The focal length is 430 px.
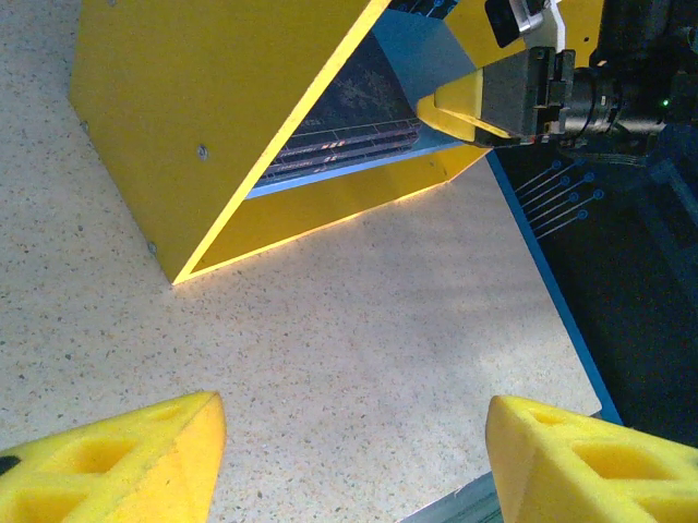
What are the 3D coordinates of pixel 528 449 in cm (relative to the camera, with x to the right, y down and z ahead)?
(3.1, 3.2, 7.2)

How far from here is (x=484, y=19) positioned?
59.8cm

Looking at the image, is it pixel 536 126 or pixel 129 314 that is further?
pixel 129 314

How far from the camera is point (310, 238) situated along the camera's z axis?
48.0 cm

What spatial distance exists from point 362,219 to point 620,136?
0.957 feet

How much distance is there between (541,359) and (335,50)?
60.2 centimetres

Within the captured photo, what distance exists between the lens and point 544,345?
0.67m

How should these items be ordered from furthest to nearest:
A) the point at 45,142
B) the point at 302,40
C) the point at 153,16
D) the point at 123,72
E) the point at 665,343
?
1. the point at 665,343
2. the point at 45,142
3. the point at 123,72
4. the point at 153,16
5. the point at 302,40

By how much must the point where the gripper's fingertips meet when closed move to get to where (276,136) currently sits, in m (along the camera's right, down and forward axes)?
(-0.039, -0.100, 0.130)

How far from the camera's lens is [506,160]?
890 millimetres

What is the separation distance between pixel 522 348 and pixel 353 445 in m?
0.35

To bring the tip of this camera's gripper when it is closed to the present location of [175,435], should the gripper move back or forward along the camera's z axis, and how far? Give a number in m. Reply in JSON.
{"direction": "back", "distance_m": 0.023}

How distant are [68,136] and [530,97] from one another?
1.256 feet

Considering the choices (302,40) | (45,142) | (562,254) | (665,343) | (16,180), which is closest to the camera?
(302,40)

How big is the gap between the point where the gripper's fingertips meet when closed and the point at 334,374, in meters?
0.34

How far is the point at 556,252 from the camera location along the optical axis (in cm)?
80.9

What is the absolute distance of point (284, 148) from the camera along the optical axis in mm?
266

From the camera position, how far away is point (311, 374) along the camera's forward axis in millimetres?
404

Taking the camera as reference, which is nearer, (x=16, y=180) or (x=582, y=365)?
(x=16, y=180)

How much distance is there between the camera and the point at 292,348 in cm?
40.5

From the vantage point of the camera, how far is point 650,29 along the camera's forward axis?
32.1 cm

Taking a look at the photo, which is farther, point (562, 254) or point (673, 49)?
point (562, 254)

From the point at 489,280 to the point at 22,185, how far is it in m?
0.58

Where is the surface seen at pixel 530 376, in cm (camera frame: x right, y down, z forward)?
(26.2, 16.7, 60.9)

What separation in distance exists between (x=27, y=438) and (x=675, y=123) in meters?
0.50

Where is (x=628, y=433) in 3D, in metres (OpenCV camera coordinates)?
(0.047, 0.029, 0.070)

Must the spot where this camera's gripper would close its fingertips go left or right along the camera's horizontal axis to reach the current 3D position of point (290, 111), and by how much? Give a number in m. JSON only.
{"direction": "left", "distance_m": 0.030}
